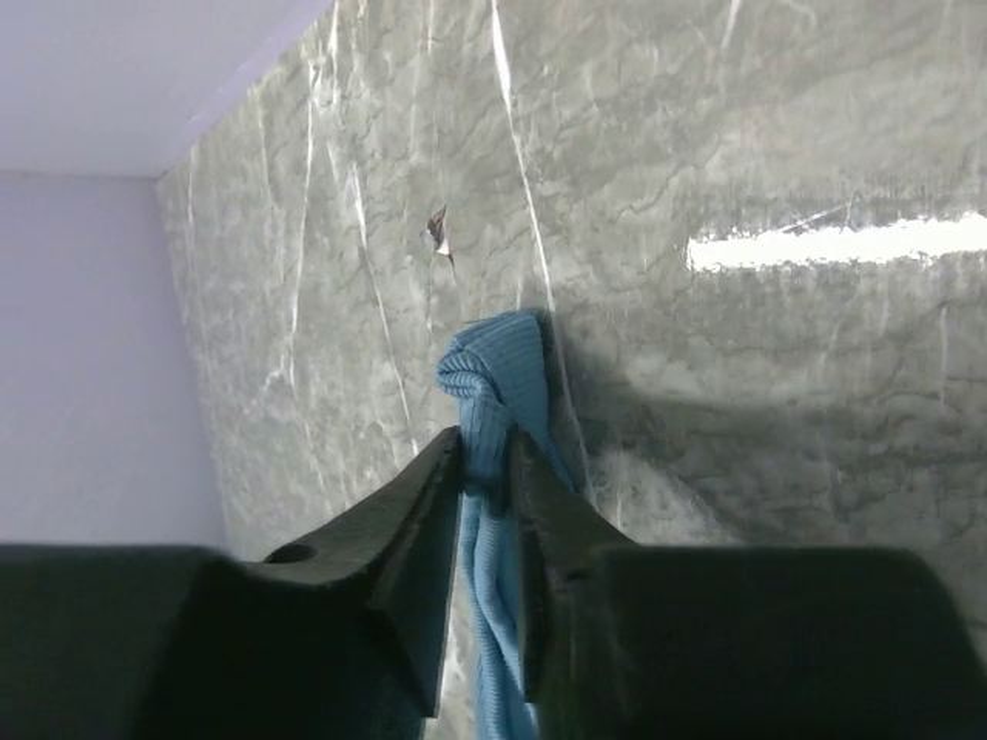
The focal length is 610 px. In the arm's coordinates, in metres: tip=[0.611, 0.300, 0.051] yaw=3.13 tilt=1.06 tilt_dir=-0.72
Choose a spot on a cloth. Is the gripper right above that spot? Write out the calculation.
Cloth: at (491, 369)
Spot straight below the gripper: (545, 425)
Offset right in the picture ≈ -0.003 m
Offset up in the picture ≈ 0.017 m
Picture right, in the arm's axes = (cos(yaw), sin(yaw)) = (cos(3.13), sin(3.13)) = (-1.000, 0.012)
Picture up, in the arm's axes = (-sin(yaw), cos(yaw)) = (-0.012, -1.000)
Move = offset right × picture right + offset up × picture up = -0.003 × (-1.000, 0.012) + 0.017 × (-0.012, -1.000) = (0.003, -0.017) m
New position = tip + move = (0.611, 0.300) + (0.003, -0.017) = (0.614, 0.283) m
Distance to move = √(0.003² + (-0.017)²) = 0.017 m
Lined up (within 0.02 m)? 0.017 < 0.02, so yes
